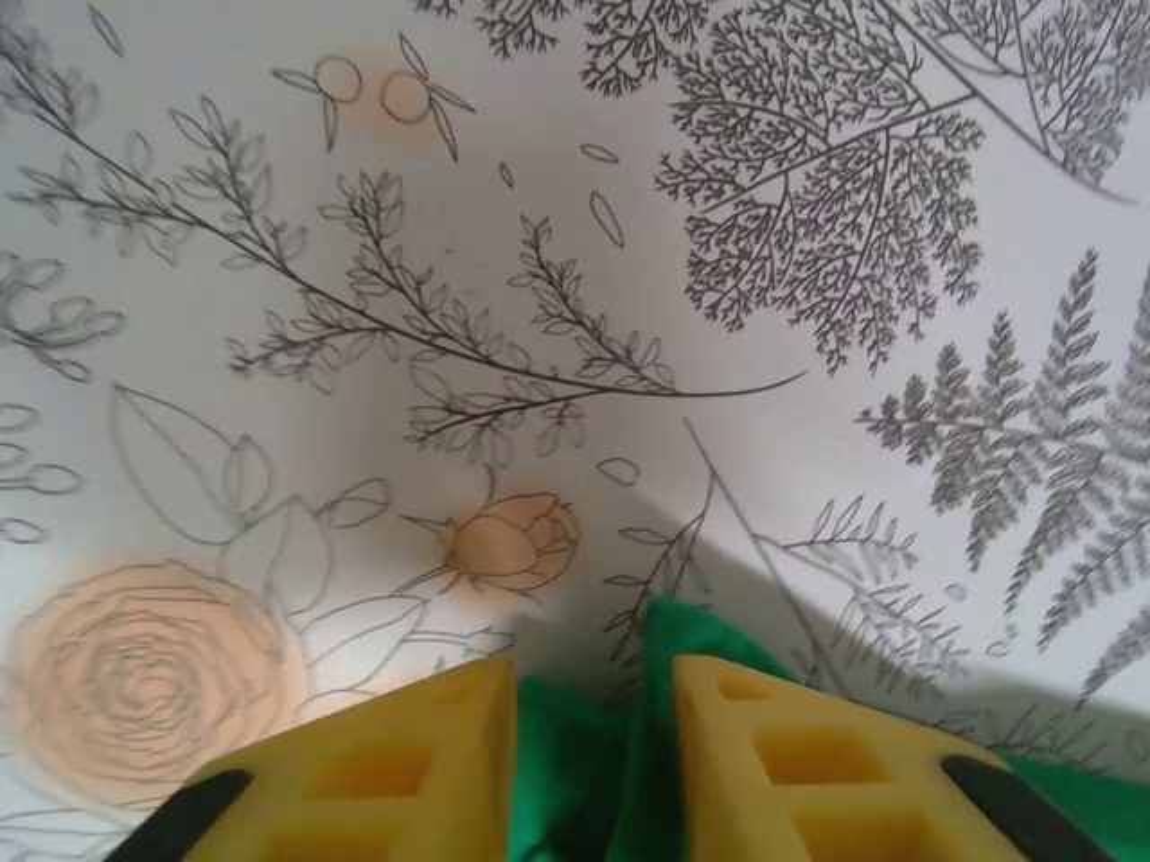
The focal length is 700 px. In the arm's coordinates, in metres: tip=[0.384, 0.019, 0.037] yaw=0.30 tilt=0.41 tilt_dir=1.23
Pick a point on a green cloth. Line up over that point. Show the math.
Green cloth: pixel (593, 762)
Going straight down, the gripper lands at: (559, 626)
Offset right in the picture ~ 0.003 m
Offset up in the picture ~ -0.020 m
Picture right, in the arm's axes = (cos(yaw), sin(yaw)) = (cos(0.30), sin(0.30)) = (0.955, 0.296)
Picture up, in the arm's axes = (-sin(yaw), cos(yaw)) = (-0.296, 0.955)
Move = offset right * picture right + offset up * picture up = 0.003 * (0.955, 0.296) + (-0.020) * (-0.296, 0.955) = (0.009, -0.018) m
Goal = tip + move = (0.384, 0.019) + (0.009, -0.018) = (0.393, 0.001) m
Length of the move = sqrt(0.009**2 + (-0.018)**2) = 0.02012 m
Lined up to begin with (within 0.02 m)? 0.02012 >= 0.02, so no
